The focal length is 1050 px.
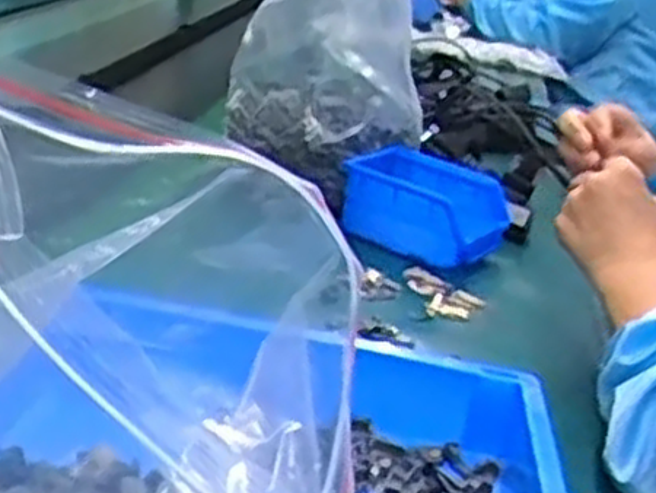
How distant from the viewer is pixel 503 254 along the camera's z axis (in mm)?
1049

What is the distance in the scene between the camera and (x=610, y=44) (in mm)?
2327

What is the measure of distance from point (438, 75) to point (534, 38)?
33.56 inches

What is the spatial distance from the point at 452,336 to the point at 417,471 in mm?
286

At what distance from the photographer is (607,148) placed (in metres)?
0.818

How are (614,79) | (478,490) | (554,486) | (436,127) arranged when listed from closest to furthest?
(554,486) < (478,490) < (436,127) < (614,79)

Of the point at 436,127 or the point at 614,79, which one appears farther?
the point at 614,79

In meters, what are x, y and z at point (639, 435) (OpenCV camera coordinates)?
(0.181, 0.110, 0.635)

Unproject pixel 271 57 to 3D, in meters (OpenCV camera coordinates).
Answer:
(-0.058, -0.197, 1.087)

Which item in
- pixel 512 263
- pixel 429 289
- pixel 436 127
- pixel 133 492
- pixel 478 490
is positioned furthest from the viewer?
pixel 436 127

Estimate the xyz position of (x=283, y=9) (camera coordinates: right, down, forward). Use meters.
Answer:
(-0.044, -0.235, 1.033)

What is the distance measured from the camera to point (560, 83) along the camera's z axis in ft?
7.219

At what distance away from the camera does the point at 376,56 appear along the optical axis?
42.80 inches

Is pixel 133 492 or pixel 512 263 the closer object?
pixel 133 492

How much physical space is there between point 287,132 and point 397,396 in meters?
0.451

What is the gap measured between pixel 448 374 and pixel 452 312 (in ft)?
0.871

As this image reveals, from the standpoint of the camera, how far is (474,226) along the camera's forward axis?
0.985 metres

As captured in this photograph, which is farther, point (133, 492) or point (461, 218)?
point (461, 218)

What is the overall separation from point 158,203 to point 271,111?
0.741 m

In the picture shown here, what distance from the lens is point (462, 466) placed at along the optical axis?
0.636 m

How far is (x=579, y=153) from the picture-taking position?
0.835m

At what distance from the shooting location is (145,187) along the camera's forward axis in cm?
34.1

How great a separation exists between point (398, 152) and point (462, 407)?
0.474m
